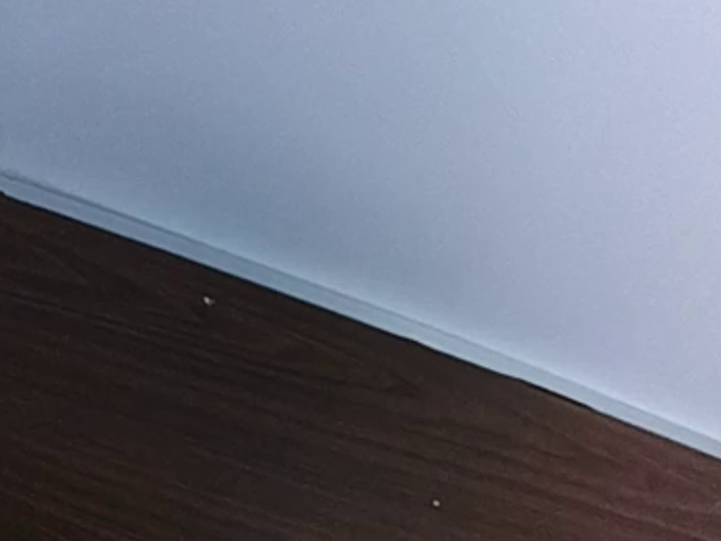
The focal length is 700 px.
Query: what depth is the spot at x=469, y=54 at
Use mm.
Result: It's roughly 410 mm from the lens.
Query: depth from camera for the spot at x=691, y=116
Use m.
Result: The depth is 0.408 m.
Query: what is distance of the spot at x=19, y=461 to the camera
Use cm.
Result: That's 34.6 cm.
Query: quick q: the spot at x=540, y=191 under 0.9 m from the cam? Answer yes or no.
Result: Yes.
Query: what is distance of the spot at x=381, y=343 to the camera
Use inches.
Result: 19.9 in or so.
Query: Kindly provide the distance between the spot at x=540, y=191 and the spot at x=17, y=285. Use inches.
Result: My estimate is 14.1 in.
